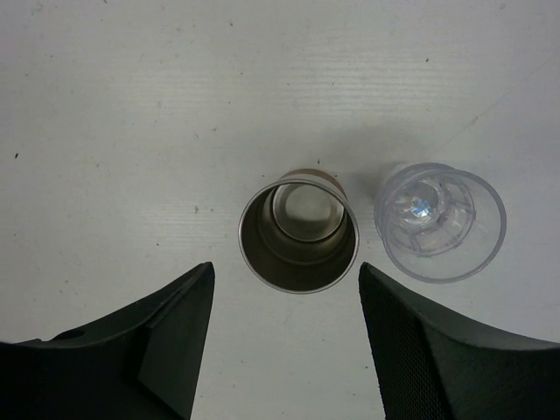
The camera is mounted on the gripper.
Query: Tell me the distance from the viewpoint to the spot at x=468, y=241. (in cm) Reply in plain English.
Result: The distance from the camera to the spot at x=468, y=241 is 28.8 centimetres.
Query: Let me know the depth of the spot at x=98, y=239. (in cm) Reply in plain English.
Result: The spot at x=98, y=239 lies at roughly 33.8 centimetres from the camera.
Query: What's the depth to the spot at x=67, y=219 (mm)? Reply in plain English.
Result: The spot at x=67, y=219 is at a depth of 337 millimetres.
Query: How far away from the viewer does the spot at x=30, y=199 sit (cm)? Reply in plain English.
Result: The spot at x=30, y=199 appears at a camera distance of 33.7 centimetres.
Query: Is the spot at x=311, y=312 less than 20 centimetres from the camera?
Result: No.
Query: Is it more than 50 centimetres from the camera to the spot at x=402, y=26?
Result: No.
